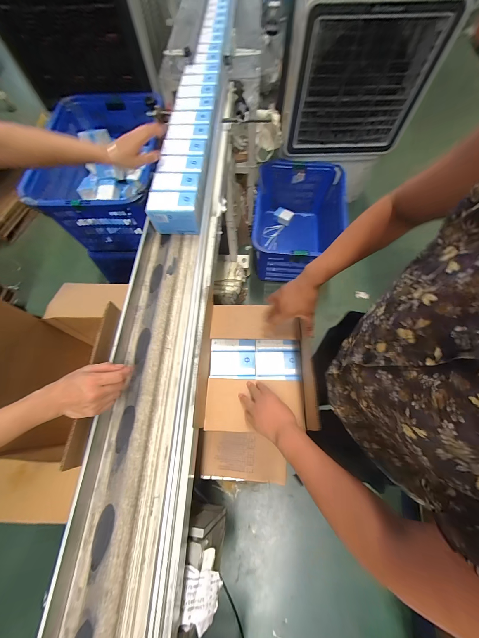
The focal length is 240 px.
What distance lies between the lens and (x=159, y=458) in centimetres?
47.3

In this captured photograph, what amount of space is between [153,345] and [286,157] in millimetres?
1532

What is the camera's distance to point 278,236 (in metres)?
1.766

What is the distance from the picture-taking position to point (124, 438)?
48.6 cm

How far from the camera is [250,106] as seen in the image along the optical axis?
1053mm

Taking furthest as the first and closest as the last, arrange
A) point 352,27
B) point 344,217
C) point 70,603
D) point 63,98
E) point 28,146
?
point 344,217 > point 63,98 > point 352,27 > point 28,146 > point 70,603

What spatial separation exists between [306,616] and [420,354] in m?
1.497

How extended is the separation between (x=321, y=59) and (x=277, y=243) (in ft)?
3.019

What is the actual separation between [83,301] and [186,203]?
390 mm

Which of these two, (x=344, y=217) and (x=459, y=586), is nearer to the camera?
(x=459, y=586)

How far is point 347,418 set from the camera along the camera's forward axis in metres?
0.386

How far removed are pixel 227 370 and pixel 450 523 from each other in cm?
47.9

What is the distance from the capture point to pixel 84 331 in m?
0.733

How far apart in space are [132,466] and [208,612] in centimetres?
39.3

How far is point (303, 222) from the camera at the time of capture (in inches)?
72.52

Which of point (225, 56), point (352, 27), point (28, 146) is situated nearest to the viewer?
point (28, 146)

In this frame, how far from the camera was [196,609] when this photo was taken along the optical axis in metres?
0.527

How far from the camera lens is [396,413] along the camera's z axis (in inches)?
9.56

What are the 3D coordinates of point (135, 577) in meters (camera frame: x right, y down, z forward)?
(-0.176, 0.436, 0.407)

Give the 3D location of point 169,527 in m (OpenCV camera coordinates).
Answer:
(-0.128, 0.384, 0.443)

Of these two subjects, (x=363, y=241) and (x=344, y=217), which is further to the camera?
(x=344, y=217)

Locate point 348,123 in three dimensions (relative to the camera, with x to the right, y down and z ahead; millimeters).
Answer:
(623, -1118, 1375)

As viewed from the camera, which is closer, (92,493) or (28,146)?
(92,493)
